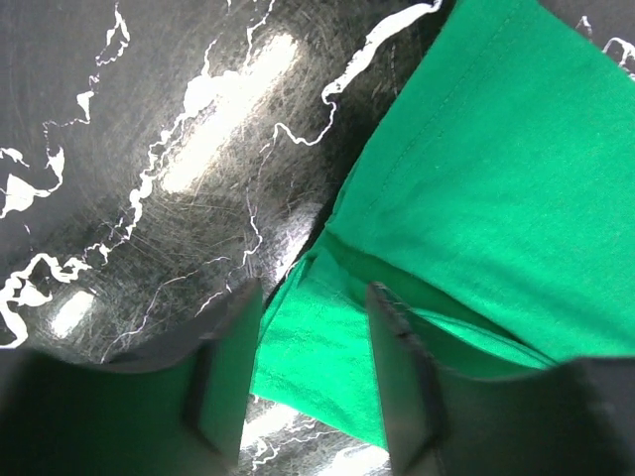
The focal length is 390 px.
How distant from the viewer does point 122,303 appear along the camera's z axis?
0.683ft

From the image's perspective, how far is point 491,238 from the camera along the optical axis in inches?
6.42

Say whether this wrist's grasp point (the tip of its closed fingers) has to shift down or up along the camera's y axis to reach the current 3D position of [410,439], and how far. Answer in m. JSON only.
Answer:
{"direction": "down", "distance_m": 0.024}

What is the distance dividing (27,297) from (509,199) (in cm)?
25.1

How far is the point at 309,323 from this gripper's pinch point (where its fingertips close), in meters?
0.048

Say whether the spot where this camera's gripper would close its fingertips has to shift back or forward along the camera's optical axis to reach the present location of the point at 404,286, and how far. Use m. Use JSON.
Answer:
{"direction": "forward", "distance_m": 0.027}

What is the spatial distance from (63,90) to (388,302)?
0.517 ft

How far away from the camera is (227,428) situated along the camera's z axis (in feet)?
0.313

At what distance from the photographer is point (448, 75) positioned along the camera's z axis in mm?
136

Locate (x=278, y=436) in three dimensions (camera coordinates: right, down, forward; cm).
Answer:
(-2.6, 12.4, 24.5)

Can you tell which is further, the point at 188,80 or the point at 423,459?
the point at 188,80

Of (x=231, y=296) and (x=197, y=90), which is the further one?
(x=197, y=90)

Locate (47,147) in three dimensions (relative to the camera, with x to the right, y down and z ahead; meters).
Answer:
(-0.122, -0.042, 0.171)

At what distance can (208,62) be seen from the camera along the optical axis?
14.9 centimetres

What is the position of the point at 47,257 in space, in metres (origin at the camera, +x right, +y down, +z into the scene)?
(-0.141, 0.008, 0.199)

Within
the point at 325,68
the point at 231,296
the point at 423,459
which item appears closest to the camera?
the point at 423,459

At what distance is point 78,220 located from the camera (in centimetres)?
18.7

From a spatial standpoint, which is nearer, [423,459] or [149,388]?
[149,388]

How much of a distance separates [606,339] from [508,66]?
13.5 centimetres

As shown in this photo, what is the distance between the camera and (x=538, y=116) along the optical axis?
0.140 metres

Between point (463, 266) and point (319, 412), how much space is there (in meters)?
0.119

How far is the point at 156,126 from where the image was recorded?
162 millimetres

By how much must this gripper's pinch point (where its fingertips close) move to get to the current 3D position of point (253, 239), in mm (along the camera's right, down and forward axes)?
(-29, -20, 32)

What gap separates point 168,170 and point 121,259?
5.8cm

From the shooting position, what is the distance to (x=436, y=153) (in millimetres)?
149

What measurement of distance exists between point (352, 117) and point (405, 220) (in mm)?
47

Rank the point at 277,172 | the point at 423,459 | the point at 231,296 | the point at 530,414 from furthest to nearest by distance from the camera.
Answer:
the point at 277,172 → the point at 231,296 → the point at 423,459 → the point at 530,414
